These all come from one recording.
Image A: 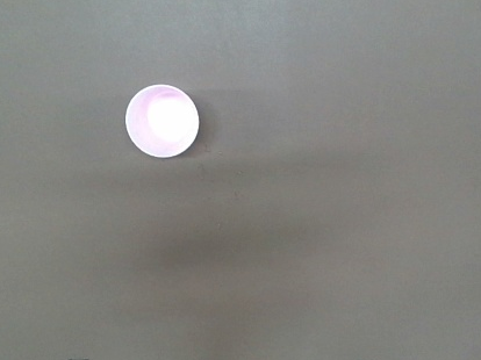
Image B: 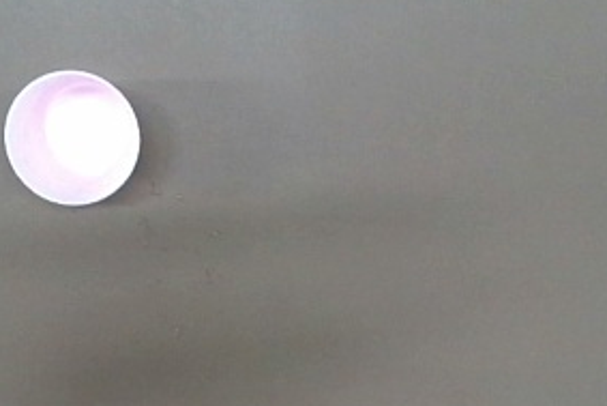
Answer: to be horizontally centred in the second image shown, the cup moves right.
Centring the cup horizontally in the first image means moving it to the right.
